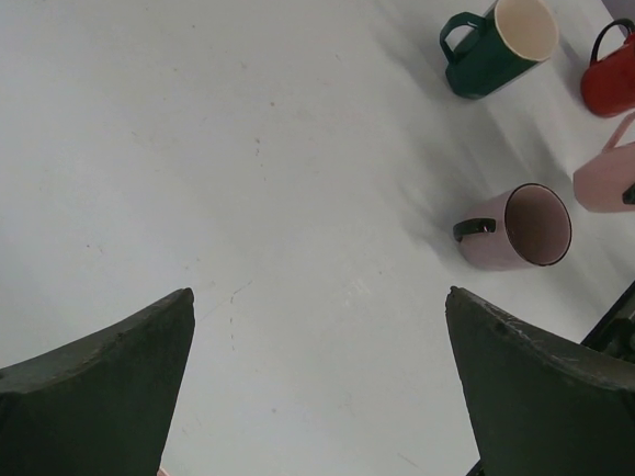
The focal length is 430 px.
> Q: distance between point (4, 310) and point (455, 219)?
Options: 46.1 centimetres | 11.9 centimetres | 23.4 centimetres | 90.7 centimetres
46.1 centimetres
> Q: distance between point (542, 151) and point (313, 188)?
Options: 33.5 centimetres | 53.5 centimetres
33.5 centimetres
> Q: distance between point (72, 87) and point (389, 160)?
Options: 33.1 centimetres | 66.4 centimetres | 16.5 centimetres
33.1 centimetres
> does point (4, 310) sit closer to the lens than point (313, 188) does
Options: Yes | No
Yes
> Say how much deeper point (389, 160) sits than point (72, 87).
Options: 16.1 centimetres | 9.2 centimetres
9.2 centimetres
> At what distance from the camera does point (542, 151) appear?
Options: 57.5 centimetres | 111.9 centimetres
57.5 centimetres
